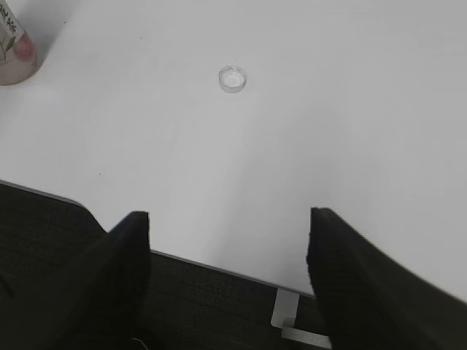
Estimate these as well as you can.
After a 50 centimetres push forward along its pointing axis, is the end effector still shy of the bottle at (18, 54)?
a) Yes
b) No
b
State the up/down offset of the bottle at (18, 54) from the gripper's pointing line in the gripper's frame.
Up 2.0 centimetres.
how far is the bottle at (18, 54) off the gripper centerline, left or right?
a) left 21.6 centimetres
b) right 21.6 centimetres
a
